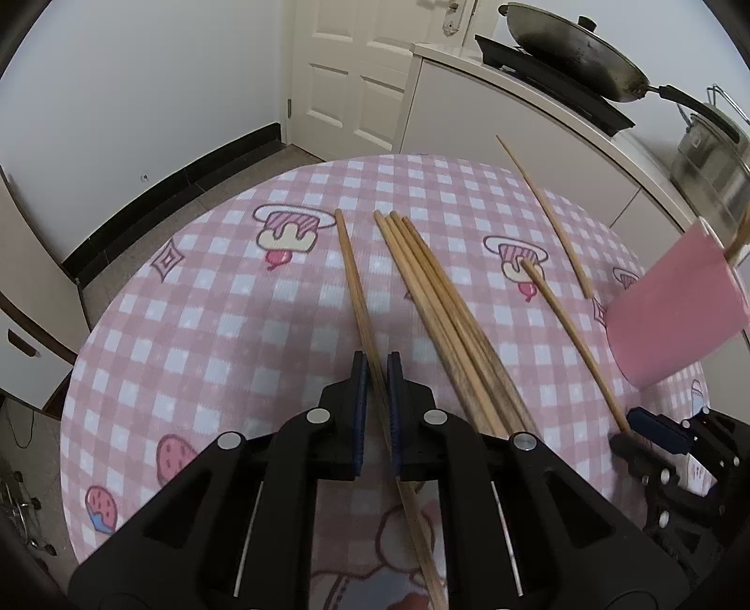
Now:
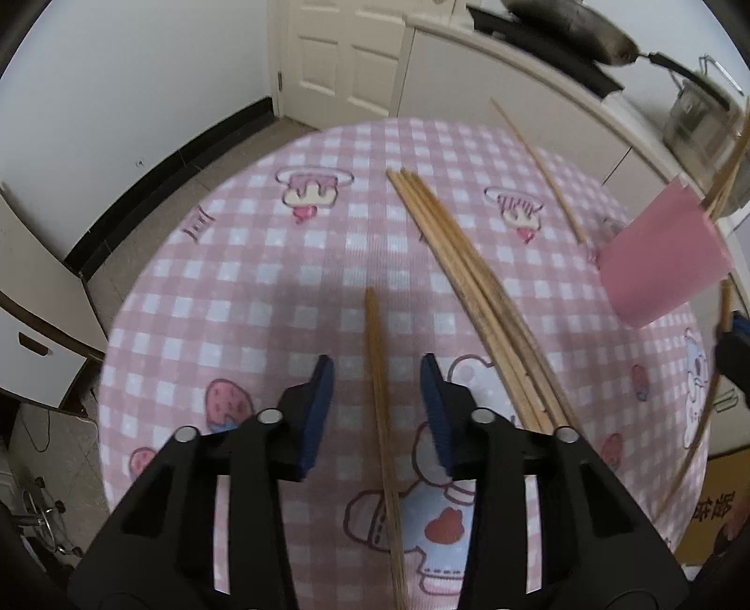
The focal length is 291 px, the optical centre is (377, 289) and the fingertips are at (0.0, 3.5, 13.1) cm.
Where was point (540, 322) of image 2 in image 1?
[538, 394]
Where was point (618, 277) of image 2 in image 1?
[628, 334]
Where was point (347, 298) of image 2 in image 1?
[313, 364]
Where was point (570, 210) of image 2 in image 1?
[577, 261]
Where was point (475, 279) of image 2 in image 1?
[465, 346]
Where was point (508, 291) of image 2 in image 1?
[504, 359]
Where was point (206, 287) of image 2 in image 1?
[167, 332]
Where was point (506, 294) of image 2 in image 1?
[501, 363]
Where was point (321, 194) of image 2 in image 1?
[299, 237]
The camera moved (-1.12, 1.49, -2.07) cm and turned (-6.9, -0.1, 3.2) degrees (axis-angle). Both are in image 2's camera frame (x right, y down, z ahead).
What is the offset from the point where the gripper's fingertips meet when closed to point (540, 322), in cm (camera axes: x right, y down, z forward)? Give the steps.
In image 1: (538, 394)
Lens distortion: too large to triangulate
Depth ≈ 15.6 cm
Right of the camera ≈ 9.9 cm
Down from the camera ≈ 2.0 cm
From the fingertips = (right, down, depth) − fingertips = (9.9, 2.0, 15.6) − (0.0, 3.5, 13.1) = (9.9, -1.5, 2.5) cm
Between the fingers? no
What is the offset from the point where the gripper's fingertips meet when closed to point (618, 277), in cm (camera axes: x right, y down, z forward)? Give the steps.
In image 1: (628, 334)
Lens distortion: too large to triangulate
Depth ≈ 16.2 cm
Right of the camera ≈ 18.2 cm
Down from the camera ≈ -0.9 cm
From the fingertips = (right, down, depth) − fingertips = (18.2, -0.9, 16.2) − (0.0, 3.5, 13.1) = (18.2, -4.4, 3.1) cm
Between the fingers? no
